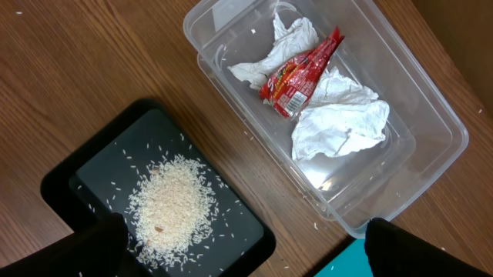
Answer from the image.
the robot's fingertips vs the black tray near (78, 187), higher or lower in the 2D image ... Lower
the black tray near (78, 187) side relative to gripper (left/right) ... Left
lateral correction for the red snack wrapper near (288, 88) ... Right
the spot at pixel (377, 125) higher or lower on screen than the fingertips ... Higher
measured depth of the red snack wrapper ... 34.8 centimeters
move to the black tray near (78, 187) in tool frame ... Left by 23.5 centimeters, down by 13.9 centimeters and forward by 20.8 centimeters
